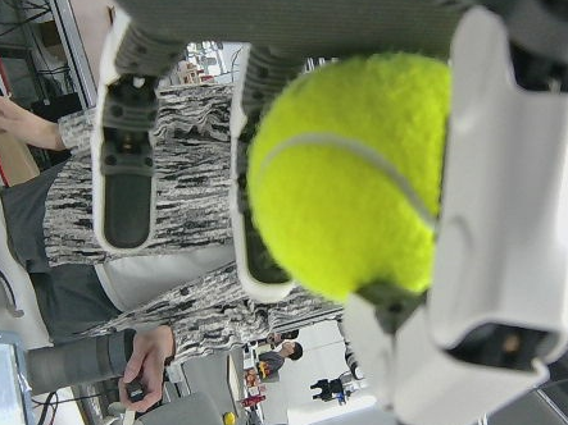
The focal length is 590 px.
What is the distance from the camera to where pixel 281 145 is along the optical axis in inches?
4.19

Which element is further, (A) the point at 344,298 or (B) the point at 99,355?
(B) the point at 99,355

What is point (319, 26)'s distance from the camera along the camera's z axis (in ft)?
0.31

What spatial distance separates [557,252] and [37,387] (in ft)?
3.23

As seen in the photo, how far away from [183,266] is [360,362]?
1.12 meters

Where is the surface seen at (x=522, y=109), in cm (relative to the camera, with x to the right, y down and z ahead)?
(2.6, -1.1, 6.5)

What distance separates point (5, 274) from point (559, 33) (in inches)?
44.01

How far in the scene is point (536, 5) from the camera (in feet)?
0.20

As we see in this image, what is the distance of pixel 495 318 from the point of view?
0.07m

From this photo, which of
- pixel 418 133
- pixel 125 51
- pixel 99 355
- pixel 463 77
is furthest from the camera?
pixel 99 355

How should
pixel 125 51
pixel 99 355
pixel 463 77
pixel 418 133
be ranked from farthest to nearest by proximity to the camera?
pixel 99 355 → pixel 125 51 → pixel 418 133 → pixel 463 77

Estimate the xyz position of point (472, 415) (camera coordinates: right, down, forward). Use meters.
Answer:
(0.027, 0.030, 0.086)

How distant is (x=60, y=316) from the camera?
116.9 centimetres

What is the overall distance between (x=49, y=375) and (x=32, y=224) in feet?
1.03

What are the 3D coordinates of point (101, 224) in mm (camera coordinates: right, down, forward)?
(-60, 4, 199)

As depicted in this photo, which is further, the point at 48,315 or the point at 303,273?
the point at 48,315

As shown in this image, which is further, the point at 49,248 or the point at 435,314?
the point at 49,248

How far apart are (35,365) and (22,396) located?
0.295 ft

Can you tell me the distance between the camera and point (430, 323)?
75 millimetres

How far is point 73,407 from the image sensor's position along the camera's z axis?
117.6cm

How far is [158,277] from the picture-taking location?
1.19 m

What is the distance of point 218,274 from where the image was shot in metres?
1.19

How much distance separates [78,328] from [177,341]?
20.1 cm
